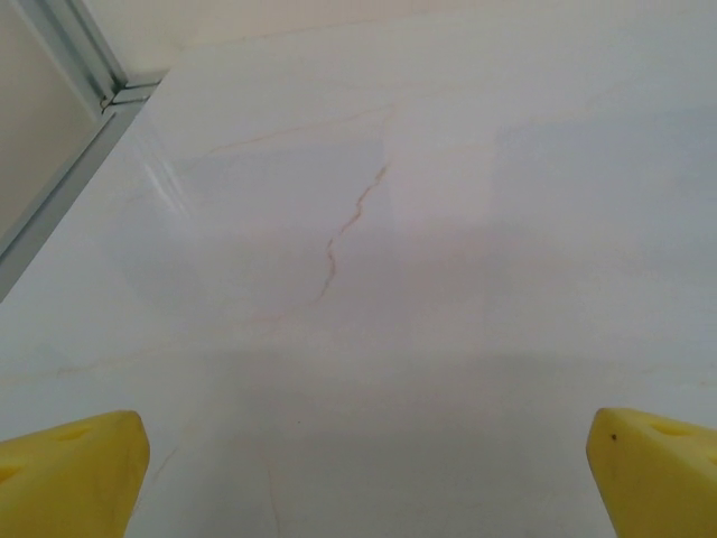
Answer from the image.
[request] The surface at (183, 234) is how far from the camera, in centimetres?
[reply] 24.6 centimetres.
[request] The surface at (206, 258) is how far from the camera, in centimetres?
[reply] 23.1 centimetres.
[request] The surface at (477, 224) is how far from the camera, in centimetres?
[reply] 21.5 centimetres.
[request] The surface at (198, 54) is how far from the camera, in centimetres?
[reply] 42.1 centimetres.
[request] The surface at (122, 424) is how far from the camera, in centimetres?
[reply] 8.7 centimetres.
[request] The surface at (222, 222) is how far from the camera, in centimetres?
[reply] 24.8 centimetres.
